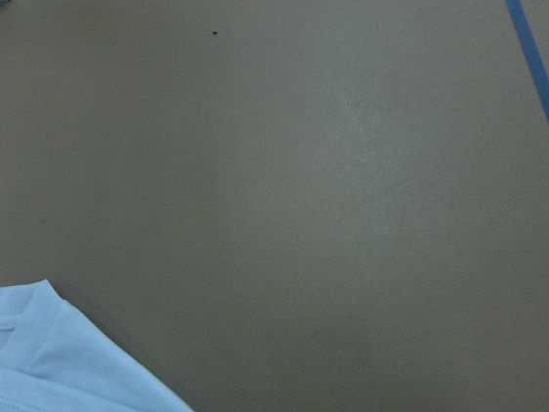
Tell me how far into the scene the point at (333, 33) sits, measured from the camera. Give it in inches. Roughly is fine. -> Approx. 13 in
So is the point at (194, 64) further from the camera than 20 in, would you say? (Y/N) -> N
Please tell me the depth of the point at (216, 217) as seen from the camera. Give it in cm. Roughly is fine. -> Approx. 28 cm
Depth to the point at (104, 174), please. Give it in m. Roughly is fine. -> Approx. 0.29 m
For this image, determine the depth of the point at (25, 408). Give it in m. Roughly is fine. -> Approx. 0.24 m
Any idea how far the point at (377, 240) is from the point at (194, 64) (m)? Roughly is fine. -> Approx. 0.18 m
